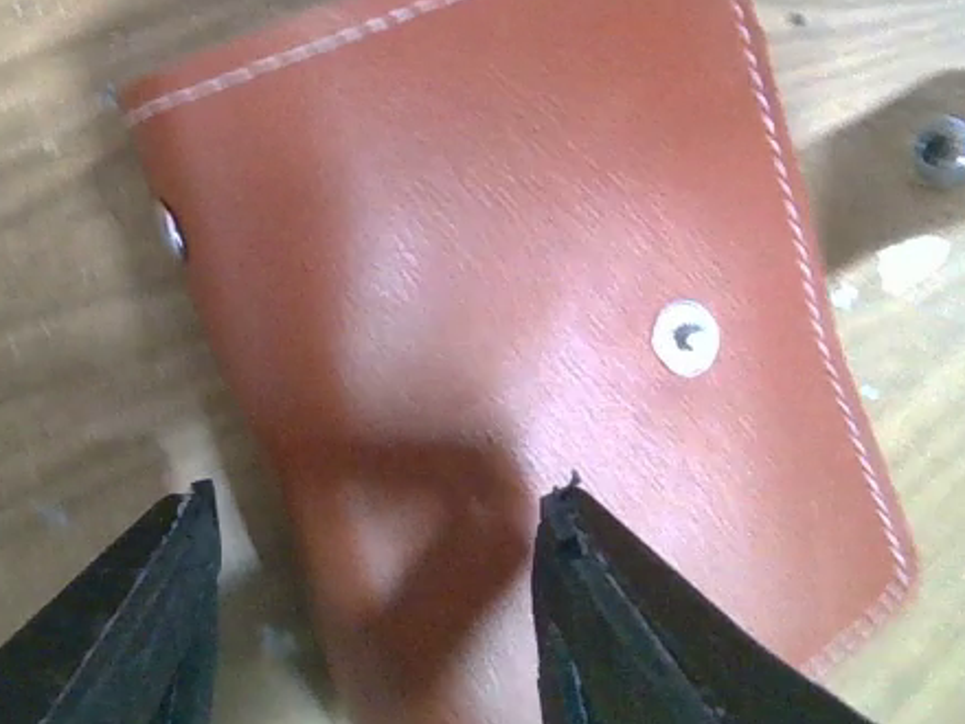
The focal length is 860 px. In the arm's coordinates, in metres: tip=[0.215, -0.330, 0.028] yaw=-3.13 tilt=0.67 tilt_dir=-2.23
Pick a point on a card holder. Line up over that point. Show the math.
Card holder: pixel (485, 205)
Going straight down, the gripper lands at: (374, 546)
Error right in the picture: about 0.009 m
Error up in the picture: about 0.037 m
Picture right, in the arm's axes = (cos(yaw), sin(yaw)) = (cos(-3.13), sin(-3.13)) = (-1.000, -0.012)
Picture up, in the arm's axes = (-sin(yaw), cos(yaw)) = (0.012, -1.000)
Move = error right * picture right + error up * picture up = 0.009 * (-1.000, -0.012) + 0.037 * (0.012, -1.000) = (-0.009, -0.037) m
New position = tip + move = (0.215, -0.330) + (-0.009, -0.037) = (0.206, -0.367) m
Distance to move = sqrt((-0.009)^2 + (-0.037)^2) = 0.038 m
Lined up before moving (within 0.02 m)? 0.038 >= 0.02, so no
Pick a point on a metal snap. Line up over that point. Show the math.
Metal snap: pixel (685, 327)
Going straight down, the gripper lands at: (374, 546)
Error right in the picture: about 0.036 m
Error up in the picture: about 0.024 m
Picture right, in the arm's axes = (cos(yaw), sin(yaw)) = (cos(-3.13), sin(-3.13)) = (-1.000, -0.012)
Picture up, in the arm's axes = (-sin(yaw), cos(yaw)) = (0.012, -1.000)
Move = error right * picture right + error up * picture up = 0.036 * (-1.000, -0.012) + 0.024 * (0.012, -1.000) = (-0.036, -0.024) m
New position = tip + move = (0.215, -0.330) + (-0.036, -0.024) = (0.179, -0.354) m
Distance to move = sqrt((-0.036)^2 + (-0.024)^2) = 0.043 m
Lined up before moving (within 0.02 m)? 0.043 >= 0.02, so no
